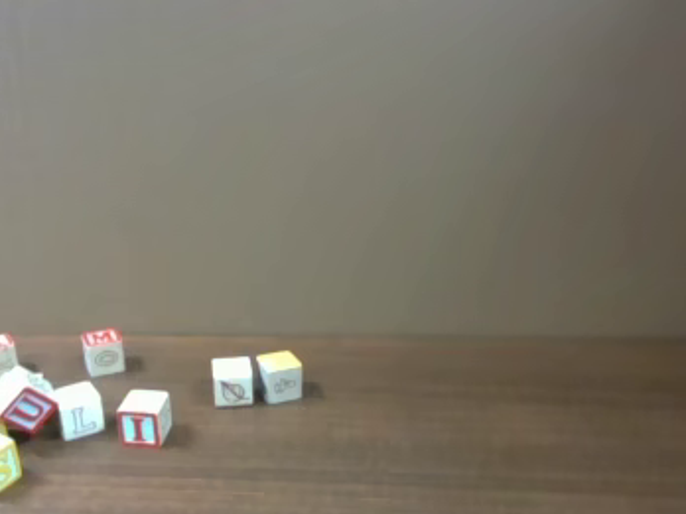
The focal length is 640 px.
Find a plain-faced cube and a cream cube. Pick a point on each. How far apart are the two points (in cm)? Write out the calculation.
Plain-faced cube: pixel (280, 367), depth ≈ 50.7 cm
Cream cube: pixel (231, 367), depth ≈ 50.6 cm
Difference in the image plane ≈ 3.9 cm
Depth difference = 50.7 - 50.6 = 0.1 cm
Total distance = √(difference in the image plane² + depth difference²) = √(3.9² + 0.1²) = 3.9 cm
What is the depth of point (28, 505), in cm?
39.9
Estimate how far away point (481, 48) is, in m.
0.527
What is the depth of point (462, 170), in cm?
57.2
